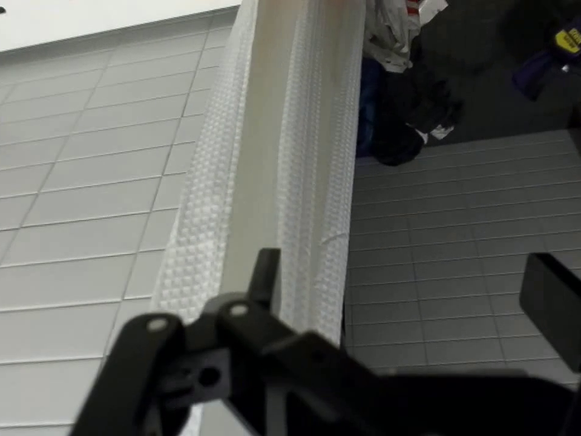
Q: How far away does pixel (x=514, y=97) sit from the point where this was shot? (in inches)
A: ~68.2 inches
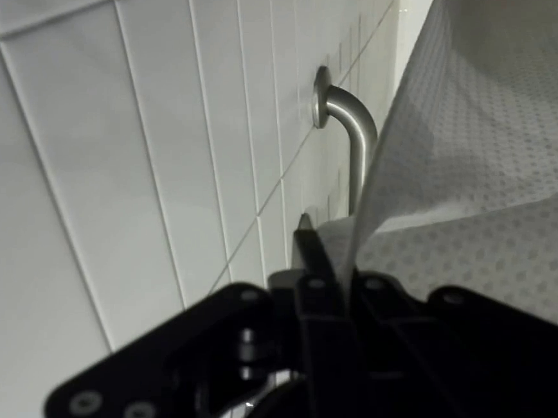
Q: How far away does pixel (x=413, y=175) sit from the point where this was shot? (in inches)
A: ~8.0 inches
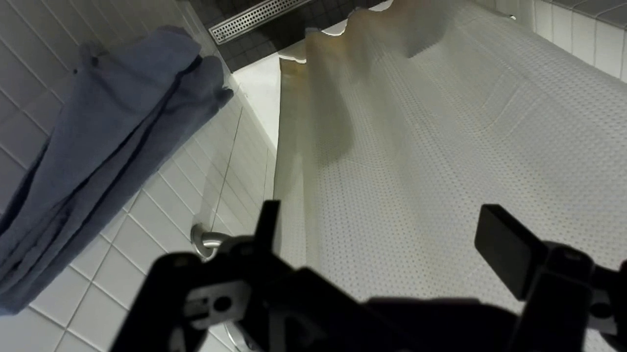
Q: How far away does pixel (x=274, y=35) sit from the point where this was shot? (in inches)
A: ~57.9 inches
